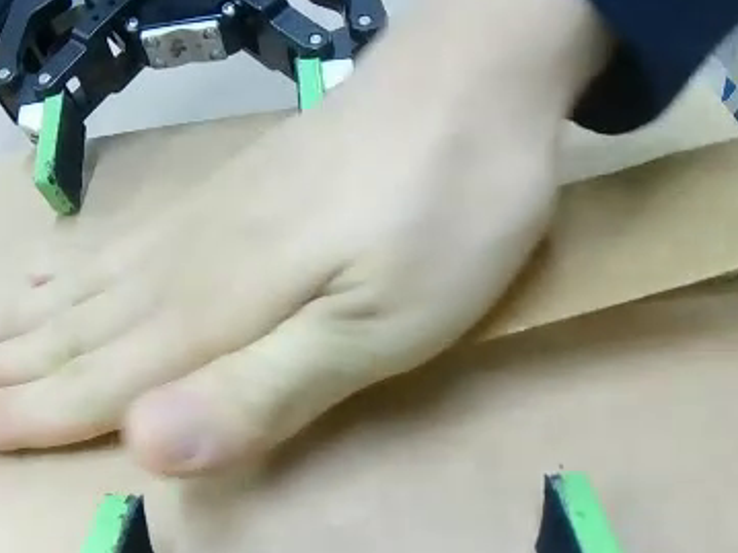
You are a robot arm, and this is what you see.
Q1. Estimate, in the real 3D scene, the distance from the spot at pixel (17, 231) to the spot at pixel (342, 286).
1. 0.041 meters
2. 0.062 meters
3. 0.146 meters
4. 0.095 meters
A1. 3.

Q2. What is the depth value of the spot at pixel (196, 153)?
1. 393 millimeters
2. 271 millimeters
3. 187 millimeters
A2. 2.

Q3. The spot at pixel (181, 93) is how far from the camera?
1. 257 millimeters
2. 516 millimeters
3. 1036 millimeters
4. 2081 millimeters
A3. 2.

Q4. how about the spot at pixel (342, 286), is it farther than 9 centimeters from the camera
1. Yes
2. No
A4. 1.

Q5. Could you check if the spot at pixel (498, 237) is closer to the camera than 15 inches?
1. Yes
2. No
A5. 1.

